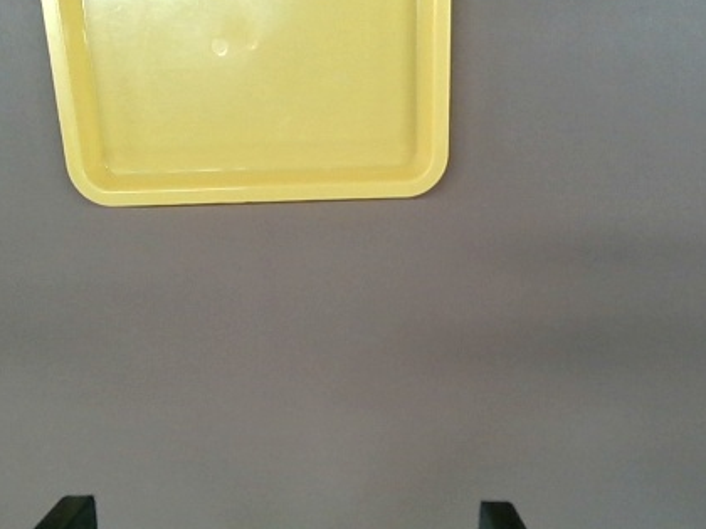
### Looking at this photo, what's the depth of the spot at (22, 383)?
approx. 0.651 meters

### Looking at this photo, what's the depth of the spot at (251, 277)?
approx. 0.623 meters

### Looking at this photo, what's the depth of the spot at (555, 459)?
approx. 0.679 meters

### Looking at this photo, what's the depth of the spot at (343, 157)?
approx. 0.594 meters

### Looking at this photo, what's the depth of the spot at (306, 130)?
approx. 0.587 meters

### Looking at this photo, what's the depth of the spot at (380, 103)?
approx. 0.581 meters

